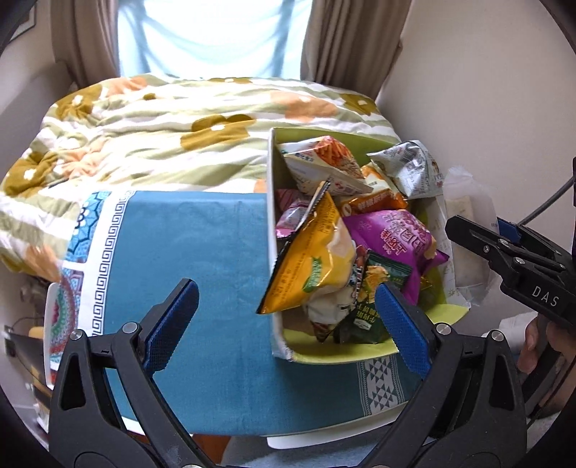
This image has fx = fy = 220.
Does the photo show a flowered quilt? yes
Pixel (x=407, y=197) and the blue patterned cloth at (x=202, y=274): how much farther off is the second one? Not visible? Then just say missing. 4.5 cm
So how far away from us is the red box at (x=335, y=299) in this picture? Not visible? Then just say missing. missing
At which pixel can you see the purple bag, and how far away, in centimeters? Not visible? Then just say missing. (x=392, y=230), 22.7 cm
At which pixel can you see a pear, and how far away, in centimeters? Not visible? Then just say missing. missing
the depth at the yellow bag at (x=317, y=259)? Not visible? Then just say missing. 17.1 cm
